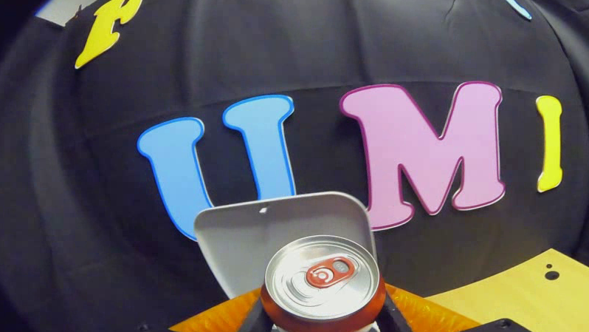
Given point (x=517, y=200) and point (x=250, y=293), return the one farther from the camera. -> point (x=517, y=200)
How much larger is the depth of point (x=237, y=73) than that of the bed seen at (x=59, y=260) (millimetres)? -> not in this picture
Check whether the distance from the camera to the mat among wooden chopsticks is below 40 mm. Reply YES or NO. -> not in view
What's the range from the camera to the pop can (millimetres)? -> 90
